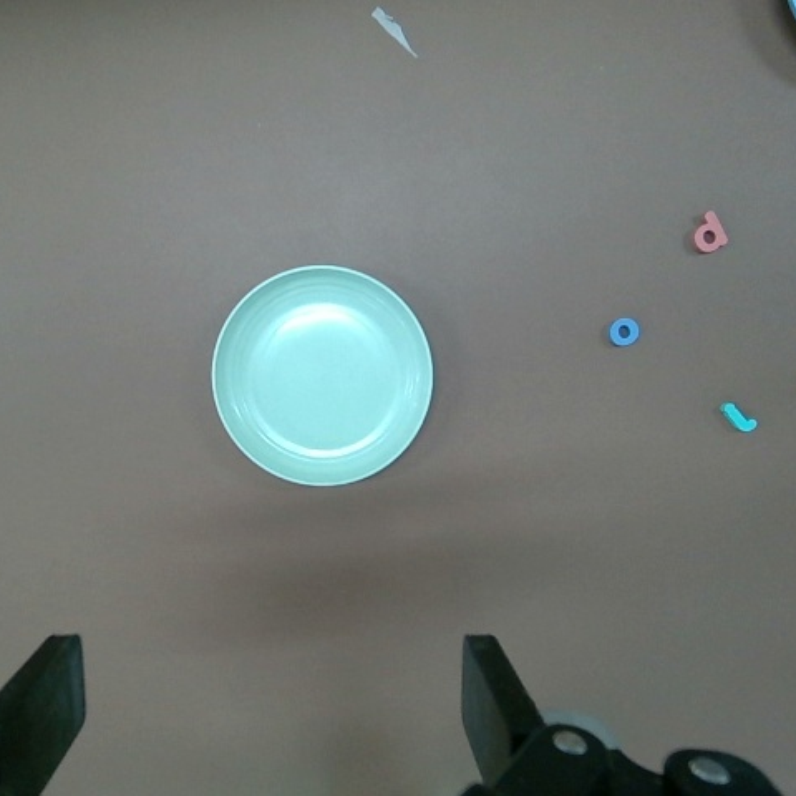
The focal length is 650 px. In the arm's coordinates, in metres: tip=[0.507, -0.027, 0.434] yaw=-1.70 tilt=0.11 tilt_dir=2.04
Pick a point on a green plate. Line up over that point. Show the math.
Green plate: pixel (322, 357)
Where the gripper would land: (346, 403)
Gap right in the picture ≈ -0.021 m
Gap up in the picture ≈ 0.042 m
Picture right, in the arm's axes = (cos(yaw), sin(yaw)) = (cos(-1.70), sin(-1.70)) = (-0.129, -0.992)
Picture up, in the arm's axes = (-sin(yaw), cos(yaw)) = (0.992, -0.129)
Move = gap right × picture right + gap up × picture up = -0.021 × (-0.129, -0.992) + 0.042 × (0.992, -0.129) = (0.044, 0.015) m
New position = tip + move = (0.507, -0.027) + (0.044, 0.015) = (0.551, -0.012) m
Length of the move = √(0.044² + 0.015²) = 0.046 m
Already lined up (within 0.02 m)? 0.046 ≥ 0.02, so no
